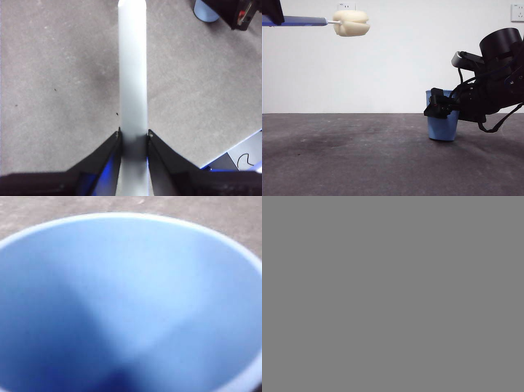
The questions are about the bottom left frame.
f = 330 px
[request] What distance is the cup @ (114,343) from the camera at?
[reply] Approx. 12.6 centimetres
[request] I need to know: is the spot at (11,372) nearer the camera than the spot at (116,298) is? True or false?
[reply] True
[request] Estimate the distance between the camera and the spot at (116,244).
[reply] Approx. 10.9 centimetres
[request] How distant is the cup @ (114,343) from the spot at (116,298)?
[reply] Approx. 2.0 centimetres
